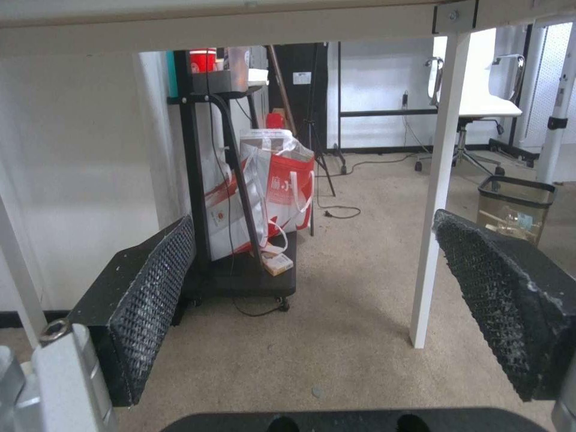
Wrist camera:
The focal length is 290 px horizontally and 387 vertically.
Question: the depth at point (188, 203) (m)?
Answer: I'd estimate 1.076 meters.

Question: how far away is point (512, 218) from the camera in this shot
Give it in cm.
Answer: Depth: 112.1 centimeters.

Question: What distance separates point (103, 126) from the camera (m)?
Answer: 0.813 meters or so.

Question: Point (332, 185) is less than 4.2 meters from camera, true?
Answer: yep

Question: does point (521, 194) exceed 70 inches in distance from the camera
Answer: nope

